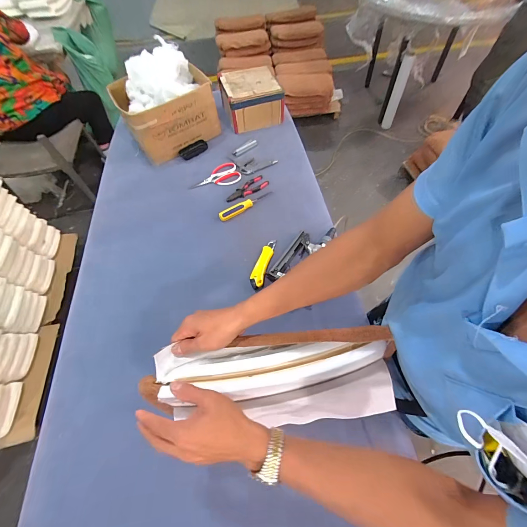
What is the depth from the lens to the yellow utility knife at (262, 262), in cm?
74.2
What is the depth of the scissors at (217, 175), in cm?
93.9
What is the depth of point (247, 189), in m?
0.892
